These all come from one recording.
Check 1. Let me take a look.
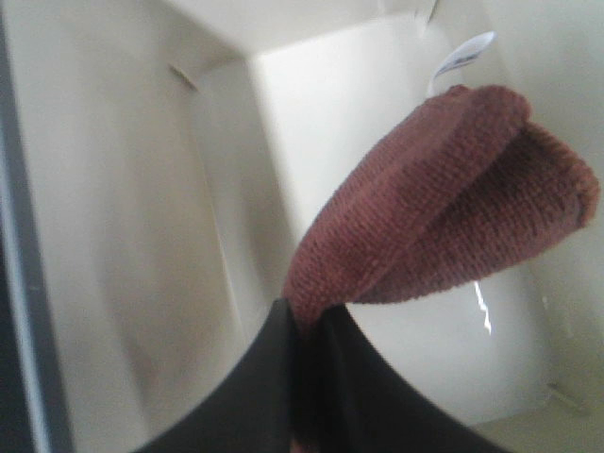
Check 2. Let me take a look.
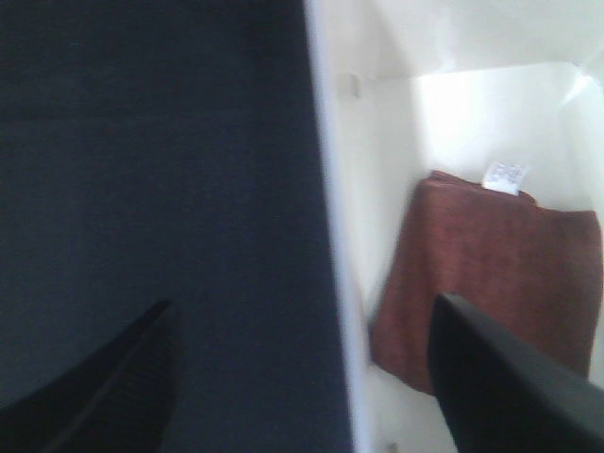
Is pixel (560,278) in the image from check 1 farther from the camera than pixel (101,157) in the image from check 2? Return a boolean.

false

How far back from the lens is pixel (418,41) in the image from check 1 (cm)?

roughly 37.5cm

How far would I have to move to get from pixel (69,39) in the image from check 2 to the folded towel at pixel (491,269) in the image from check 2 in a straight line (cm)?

roughly 44.1cm

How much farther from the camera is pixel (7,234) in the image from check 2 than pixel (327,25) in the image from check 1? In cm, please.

5.9cm

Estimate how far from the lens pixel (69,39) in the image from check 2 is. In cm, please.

roughly 46.2cm

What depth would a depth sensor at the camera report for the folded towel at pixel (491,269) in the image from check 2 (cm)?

roughly 38.1cm

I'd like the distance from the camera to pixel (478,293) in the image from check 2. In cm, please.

roughly 37.8cm

